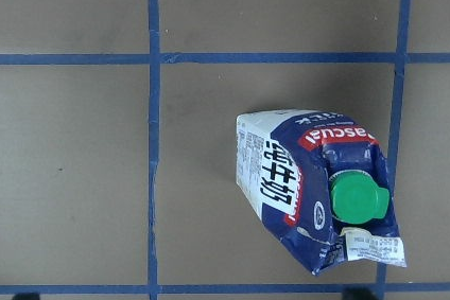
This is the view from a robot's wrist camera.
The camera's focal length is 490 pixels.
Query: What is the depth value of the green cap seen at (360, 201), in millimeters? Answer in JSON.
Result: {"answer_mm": 301}
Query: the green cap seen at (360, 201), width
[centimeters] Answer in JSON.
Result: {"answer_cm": 3.5}
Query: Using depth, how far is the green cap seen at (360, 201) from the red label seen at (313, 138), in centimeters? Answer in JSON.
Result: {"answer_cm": 4.9}
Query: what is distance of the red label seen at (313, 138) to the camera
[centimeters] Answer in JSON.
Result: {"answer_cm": 32.2}
